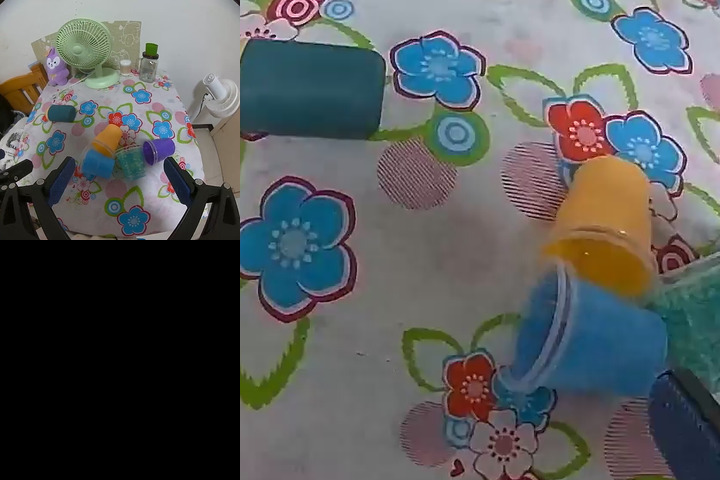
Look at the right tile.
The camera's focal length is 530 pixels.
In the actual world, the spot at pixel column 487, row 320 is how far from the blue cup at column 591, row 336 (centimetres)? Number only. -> 8.1
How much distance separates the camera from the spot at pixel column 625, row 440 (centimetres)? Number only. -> 30.8
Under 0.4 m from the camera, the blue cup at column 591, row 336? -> Yes
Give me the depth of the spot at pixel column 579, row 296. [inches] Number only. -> 10.4
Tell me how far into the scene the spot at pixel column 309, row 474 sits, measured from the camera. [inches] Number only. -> 10.4
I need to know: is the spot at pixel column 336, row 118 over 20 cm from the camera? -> Yes
